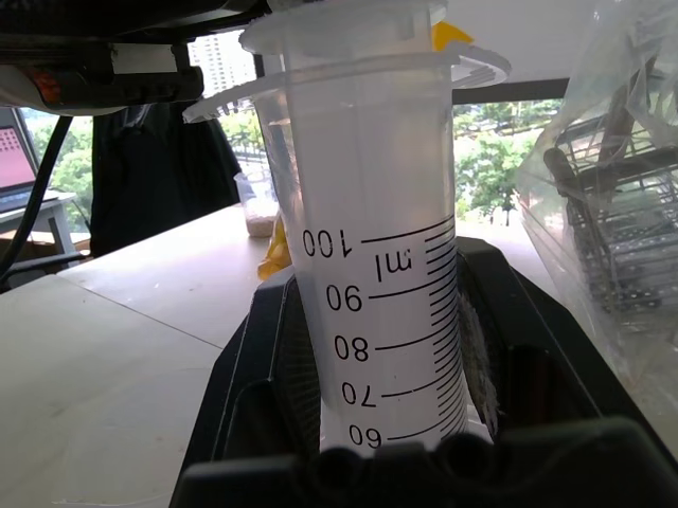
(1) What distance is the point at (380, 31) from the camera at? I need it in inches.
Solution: About 2.7 in
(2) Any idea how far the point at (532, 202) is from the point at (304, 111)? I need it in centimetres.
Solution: About 27.6 cm
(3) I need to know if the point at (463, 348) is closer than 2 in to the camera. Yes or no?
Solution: No
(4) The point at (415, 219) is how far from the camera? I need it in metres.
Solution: About 0.073 m
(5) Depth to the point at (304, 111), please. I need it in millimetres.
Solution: About 69 mm
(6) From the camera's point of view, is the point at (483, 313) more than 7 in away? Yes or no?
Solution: No
